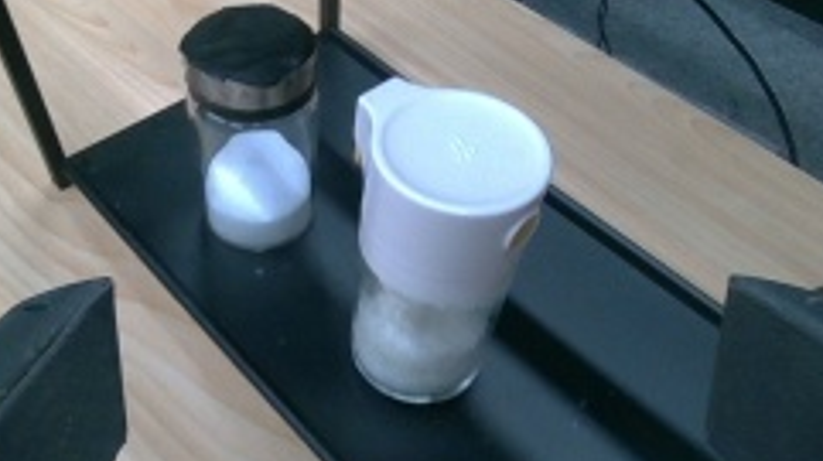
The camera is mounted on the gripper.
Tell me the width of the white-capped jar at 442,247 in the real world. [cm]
5.5
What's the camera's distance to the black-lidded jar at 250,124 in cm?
31.1
